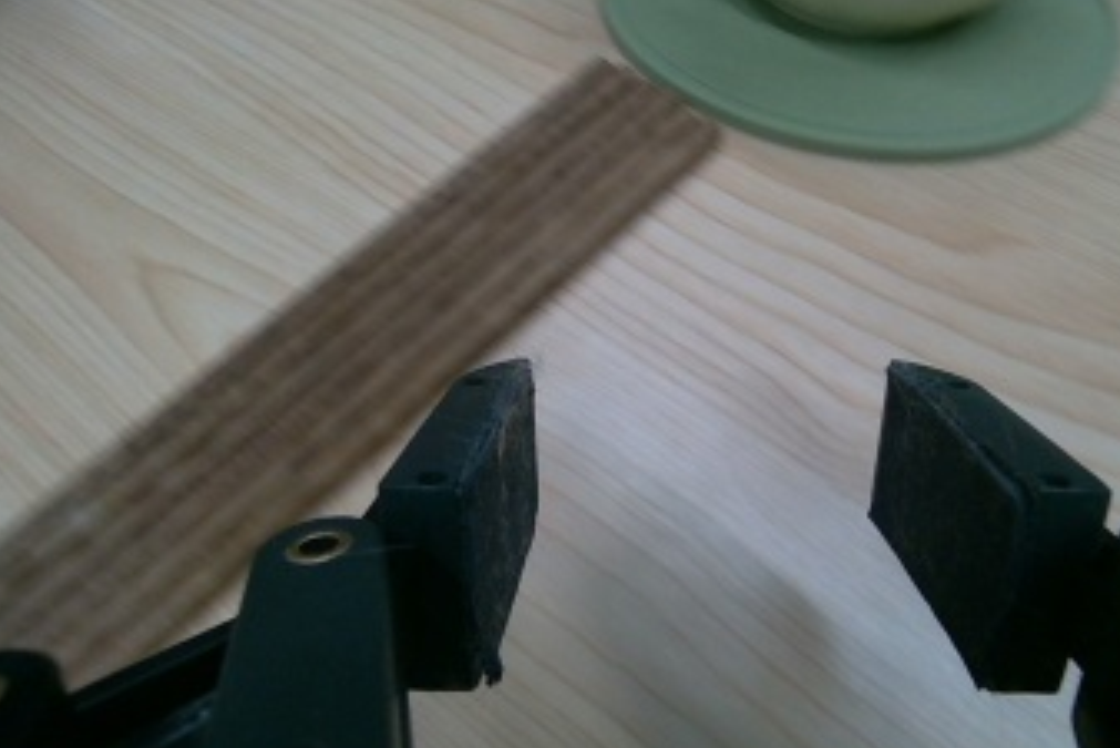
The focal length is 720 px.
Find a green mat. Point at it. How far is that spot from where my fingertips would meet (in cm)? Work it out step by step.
Where the fingertips would meet: pixel (706, 447), depth ≈ 11.2 cm
Green mat: pixel (879, 68), depth ≈ 19.9 cm
Ahead = object depth - fingertip depth = 19.9 - 11.2 = 8.7 cm
Right of the fingertips ≈ 5.5 cm
Down from the fingertips ≈ -9.9 cm
Total distance = sqrt(ahead^2 + right^2 + down^2) = sqrt(8.7^2 + 5.5^2 + (-9.9)^2) = 14.3 cm
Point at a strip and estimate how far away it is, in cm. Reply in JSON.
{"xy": [327, 393], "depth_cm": 13.7}
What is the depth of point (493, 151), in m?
0.175
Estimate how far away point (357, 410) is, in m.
0.137
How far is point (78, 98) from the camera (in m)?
0.189
